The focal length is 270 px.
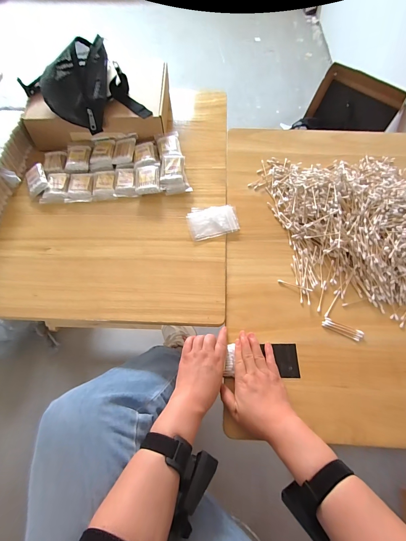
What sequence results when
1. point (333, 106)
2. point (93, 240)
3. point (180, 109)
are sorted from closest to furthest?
point (93, 240) < point (333, 106) < point (180, 109)

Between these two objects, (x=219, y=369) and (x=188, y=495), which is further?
(x=219, y=369)

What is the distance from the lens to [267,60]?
1.940m

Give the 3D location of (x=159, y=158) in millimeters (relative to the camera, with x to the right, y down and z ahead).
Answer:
(-113, -288, 699)

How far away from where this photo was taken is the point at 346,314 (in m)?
0.535

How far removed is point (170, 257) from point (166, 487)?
1.304ft

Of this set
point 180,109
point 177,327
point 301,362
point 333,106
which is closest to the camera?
point 301,362

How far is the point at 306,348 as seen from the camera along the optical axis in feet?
1.670

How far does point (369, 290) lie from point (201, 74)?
196.0 centimetres

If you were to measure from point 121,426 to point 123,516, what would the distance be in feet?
0.343

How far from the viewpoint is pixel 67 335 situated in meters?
1.022

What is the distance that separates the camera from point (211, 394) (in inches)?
16.72

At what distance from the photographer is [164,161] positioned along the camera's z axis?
679 millimetres

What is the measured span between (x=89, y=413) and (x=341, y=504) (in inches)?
12.97

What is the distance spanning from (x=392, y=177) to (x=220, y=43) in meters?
2.064

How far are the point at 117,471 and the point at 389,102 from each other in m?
1.509

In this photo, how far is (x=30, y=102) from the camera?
0.729 metres

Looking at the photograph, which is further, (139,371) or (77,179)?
(77,179)

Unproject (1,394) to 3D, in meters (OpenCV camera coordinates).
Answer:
(-0.708, 0.436, 0.954)

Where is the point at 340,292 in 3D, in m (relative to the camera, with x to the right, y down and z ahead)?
(0.283, 0.045, 0.558)

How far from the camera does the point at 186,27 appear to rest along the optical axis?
2.121 meters

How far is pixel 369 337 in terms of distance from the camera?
51.4cm

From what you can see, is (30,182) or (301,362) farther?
(30,182)
